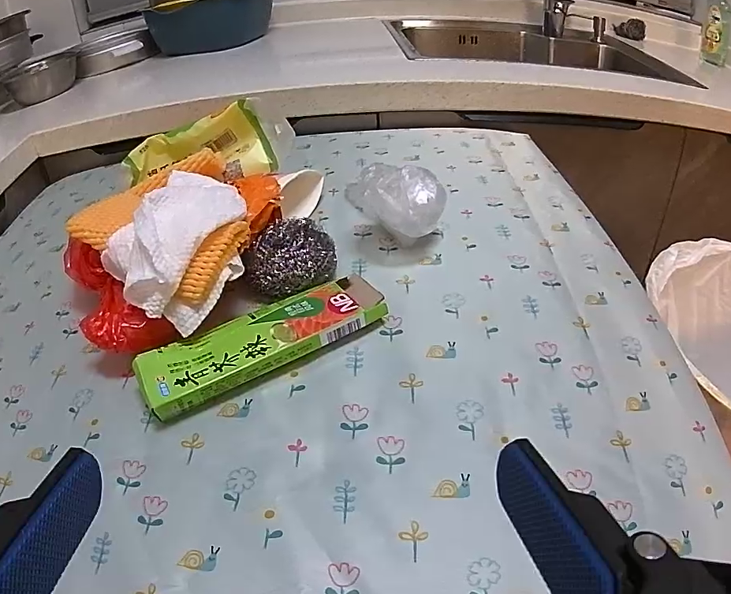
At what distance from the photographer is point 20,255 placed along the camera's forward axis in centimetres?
44.2

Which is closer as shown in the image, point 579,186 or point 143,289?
point 143,289

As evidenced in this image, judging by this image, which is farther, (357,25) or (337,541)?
(357,25)

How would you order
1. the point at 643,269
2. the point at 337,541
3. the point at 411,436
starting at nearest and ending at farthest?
the point at 337,541 → the point at 411,436 → the point at 643,269

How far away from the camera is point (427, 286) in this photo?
0.363m

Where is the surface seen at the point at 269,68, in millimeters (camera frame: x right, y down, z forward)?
(-135, -343, 660)

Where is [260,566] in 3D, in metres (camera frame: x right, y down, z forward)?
(-0.048, 0.132, 0.208)

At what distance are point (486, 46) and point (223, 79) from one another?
64.8cm

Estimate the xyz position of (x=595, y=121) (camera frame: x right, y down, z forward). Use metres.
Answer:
(0.336, -0.247, 0.609)

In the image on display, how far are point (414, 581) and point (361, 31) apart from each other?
0.928 metres

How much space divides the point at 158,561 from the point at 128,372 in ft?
0.477

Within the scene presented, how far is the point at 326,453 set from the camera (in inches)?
10.20

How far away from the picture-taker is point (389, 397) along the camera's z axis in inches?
11.31

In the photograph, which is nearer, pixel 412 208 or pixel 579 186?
pixel 412 208

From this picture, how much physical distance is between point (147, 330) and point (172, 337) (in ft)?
0.061

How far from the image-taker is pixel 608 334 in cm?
31.8

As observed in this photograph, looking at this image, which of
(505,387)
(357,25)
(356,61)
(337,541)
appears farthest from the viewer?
(357,25)

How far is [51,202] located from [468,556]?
2.066ft

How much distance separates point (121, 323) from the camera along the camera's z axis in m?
0.289

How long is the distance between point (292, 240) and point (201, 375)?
0.410ft

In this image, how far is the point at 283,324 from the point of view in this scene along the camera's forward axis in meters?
0.309

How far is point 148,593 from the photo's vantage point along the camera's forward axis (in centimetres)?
19.1

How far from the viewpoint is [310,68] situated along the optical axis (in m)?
0.642
